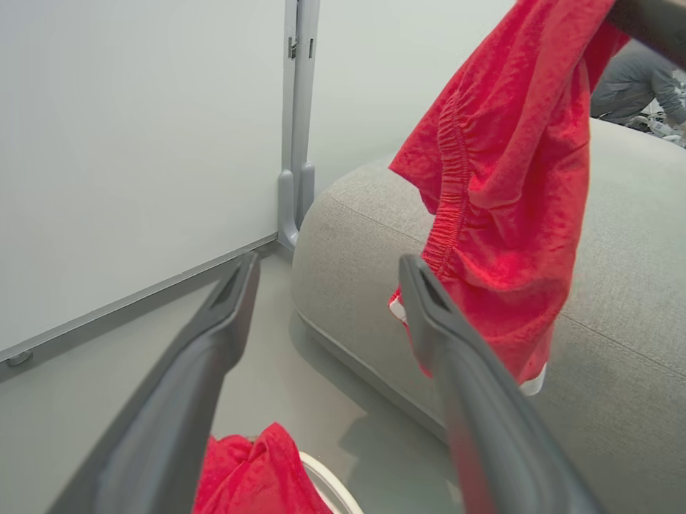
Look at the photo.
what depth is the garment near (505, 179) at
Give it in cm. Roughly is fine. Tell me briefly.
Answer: The range from the camera to the garment near (505, 179) is 18 cm.
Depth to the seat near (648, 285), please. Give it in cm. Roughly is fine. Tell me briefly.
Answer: In this image, the depth of the seat near (648, 285) is roughly 37 cm.
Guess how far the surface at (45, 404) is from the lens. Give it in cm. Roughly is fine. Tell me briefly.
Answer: The surface at (45, 404) appears at a camera distance of 51 cm.
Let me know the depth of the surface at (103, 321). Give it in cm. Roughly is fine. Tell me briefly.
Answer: The surface at (103, 321) sits 66 cm from the camera.
